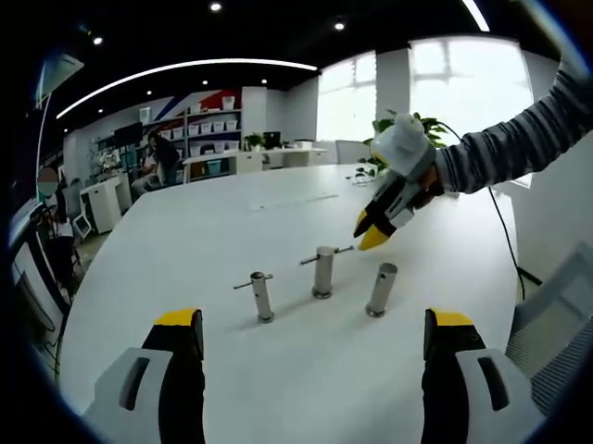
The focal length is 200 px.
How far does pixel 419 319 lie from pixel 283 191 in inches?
23.49

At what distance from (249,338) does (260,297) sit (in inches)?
1.90

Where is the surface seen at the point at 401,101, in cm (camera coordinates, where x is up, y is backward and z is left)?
(179.1, -213.1, -131.9)

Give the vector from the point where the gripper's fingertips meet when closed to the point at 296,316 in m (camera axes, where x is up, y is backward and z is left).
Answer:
(-0.042, -0.088, 0.017)

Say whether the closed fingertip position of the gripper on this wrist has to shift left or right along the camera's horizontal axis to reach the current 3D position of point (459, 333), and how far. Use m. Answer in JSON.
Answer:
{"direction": "right", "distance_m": 0.068}

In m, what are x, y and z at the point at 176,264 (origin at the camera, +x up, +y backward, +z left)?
(-0.063, -0.275, 0.226)

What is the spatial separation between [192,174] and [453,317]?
4872 millimetres

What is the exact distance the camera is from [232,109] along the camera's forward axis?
13.323 feet

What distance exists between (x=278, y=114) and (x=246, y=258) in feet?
19.006

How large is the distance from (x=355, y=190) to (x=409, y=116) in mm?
545

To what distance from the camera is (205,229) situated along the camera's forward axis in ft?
1.295

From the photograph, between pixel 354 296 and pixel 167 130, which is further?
pixel 167 130

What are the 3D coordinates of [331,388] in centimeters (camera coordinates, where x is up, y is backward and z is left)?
(-13.9, -12.5, -1.9)

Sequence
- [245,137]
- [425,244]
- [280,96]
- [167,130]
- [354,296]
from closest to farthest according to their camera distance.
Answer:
[354,296] → [425,244] → [245,137] → [167,130] → [280,96]

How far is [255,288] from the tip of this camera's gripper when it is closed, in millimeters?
79

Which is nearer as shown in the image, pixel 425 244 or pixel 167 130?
pixel 425 244

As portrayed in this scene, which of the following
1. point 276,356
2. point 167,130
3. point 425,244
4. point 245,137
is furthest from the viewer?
point 167,130

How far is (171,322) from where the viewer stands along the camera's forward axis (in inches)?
2.75

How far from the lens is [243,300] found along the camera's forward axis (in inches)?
8.76

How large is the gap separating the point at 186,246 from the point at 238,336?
24.0 cm

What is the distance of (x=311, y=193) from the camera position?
0.652 meters

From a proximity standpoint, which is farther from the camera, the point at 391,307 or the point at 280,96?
the point at 280,96

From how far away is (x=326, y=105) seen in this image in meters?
3.697

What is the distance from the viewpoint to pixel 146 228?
0.390 metres

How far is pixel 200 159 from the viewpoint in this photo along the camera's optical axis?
9.129 ft

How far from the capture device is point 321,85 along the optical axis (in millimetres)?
3672

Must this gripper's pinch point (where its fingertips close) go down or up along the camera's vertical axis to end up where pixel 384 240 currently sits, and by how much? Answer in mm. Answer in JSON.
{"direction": "up", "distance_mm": 38}
